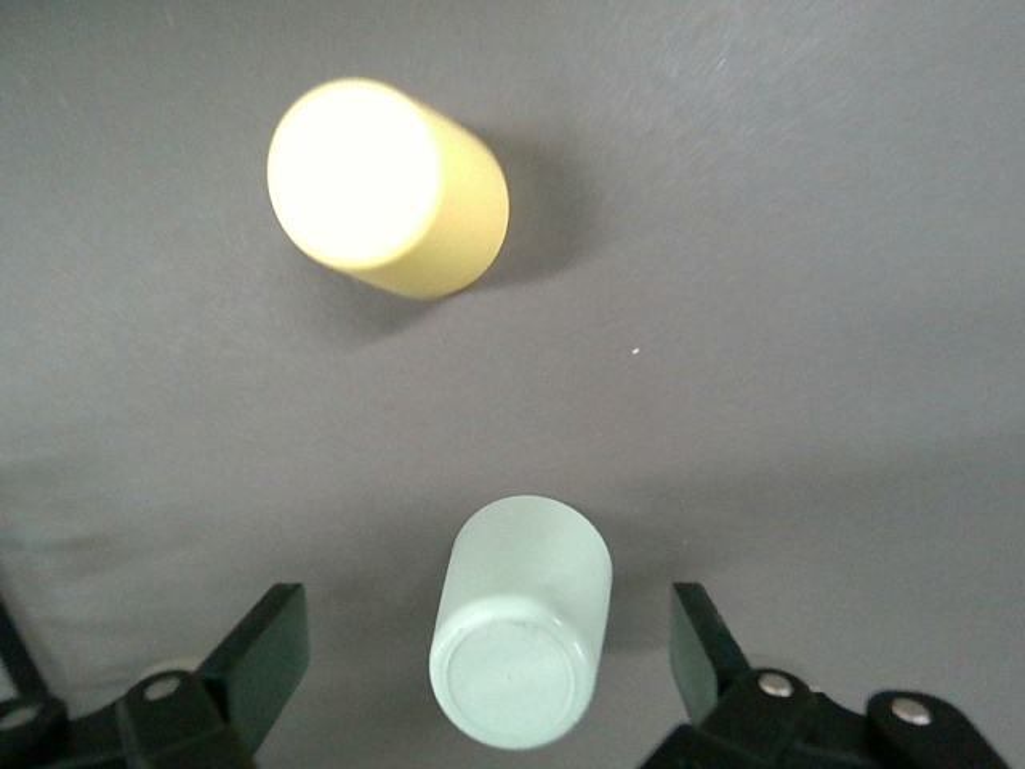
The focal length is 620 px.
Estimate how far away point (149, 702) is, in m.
0.103
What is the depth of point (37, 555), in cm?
30.8
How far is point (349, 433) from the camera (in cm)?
28.7
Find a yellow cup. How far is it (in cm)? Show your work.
Pixel: (386, 191)
Opposite edges: (346, 273), (428, 108)
Apparent size = sqrt((428 - 346)^2 + (273 - 108)^2) = 184 px
Real size ≈ 5.7 cm
Depth = focal length * real size / apparent size = 620 * 5.7 / 184 = 19.2 cm
